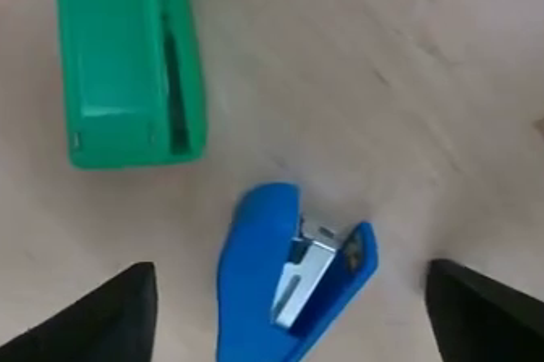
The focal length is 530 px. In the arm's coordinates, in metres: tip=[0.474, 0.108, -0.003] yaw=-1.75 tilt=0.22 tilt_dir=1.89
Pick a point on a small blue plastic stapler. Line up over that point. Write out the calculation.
Small blue plastic stapler: pixel (290, 283)
Where the gripper would land: (306, 291)
Error right in the image ~ -0.002 m
Error up in the image ~ 0.007 m
Image right, in the arm's axes = (cos(yaw), sin(yaw)) = (cos(-1.75), sin(-1.75)) = (-0.178, -0.984)
Image up, in the arm's axes = (-sin(yaw), cos(yaw)) = (0.984, -0.178)
Move = error right * image right + error up * image up = -0.002 * (-0.178, -0.984) + 0.007 * (0.984, -0.178) = (0.007, 0.001) m
Target = tip + move = (0.474, 0.108) + (0.007, 0.001) = (0.481, 0.109) m
Distance to move = sqrt(0.007**2 + 0.001**2) = 0.007 m
Lined up before moving (within 0.02 m)? 0.007 < 0.02, so yes
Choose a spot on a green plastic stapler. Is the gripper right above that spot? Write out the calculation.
Green plastic stapler: pixel (130, 46)
Where the gripper would land: (306, 291)
Error right in the image ~ -0.026 m
Error up in the image ~ 0.051 m
Image right, in the arm's axes = (cos(yaw), sin(yaw)) = (cos(-1.75), sin(-1.75)) = (-0.178, -0.984)
Image up, in the arm's axes = (-sin(yaw), cos(yaw)) = (0.984, -0.178)
Move = error right * image right + error up * image up = -0.026 * (-0.178, -0.984) + 0.051 * (0.984, -0.178) = (0.055, 0.017) m
Target = tip + move = (0.474, 0.108) + (0.055, 0.017) = (0.529, 0.125) m
Distance to move = sqrt(0.055**2 + 0.017**2) = 0.058 m
Lined up (within 0.02 m)? 0.058 >= 0.02, so no
